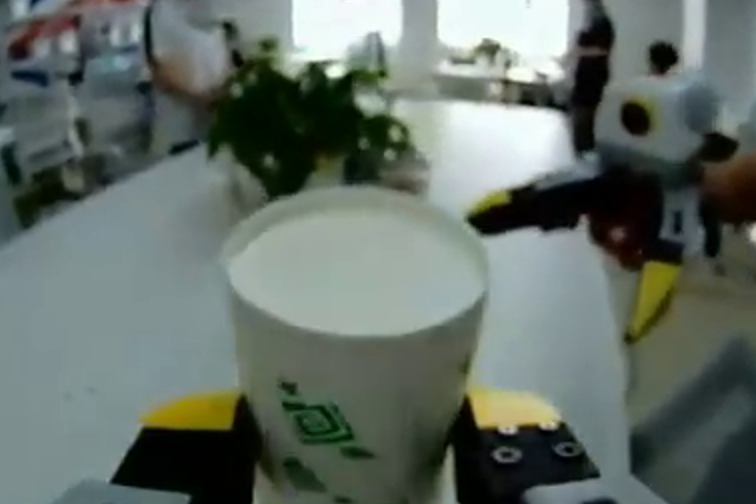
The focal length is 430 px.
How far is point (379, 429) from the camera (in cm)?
7.5
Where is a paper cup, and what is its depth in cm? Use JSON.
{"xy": [359, 287], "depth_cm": 7.7}
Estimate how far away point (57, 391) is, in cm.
40.5
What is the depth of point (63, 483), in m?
0.291
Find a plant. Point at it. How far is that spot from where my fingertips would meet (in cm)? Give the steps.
Where the fingertips would meet: pixel (334, 374), depth: about 12.4 cm
Plant: pixel (287, 127), depth: about 72.6 cm
Forward = object depth - fingertip depth = 72.6 - 12.4 = 60.2 cm
Right of the fingertips: about -9.5 cm
Down from the fingertips: about -19.4 cm
Straight-line distance = sqrt(forward^2 + right^2 + down^2) = sqrt(60.2^2 + (-9.5)^2 + (-19.4)^2) = 64.0 cm
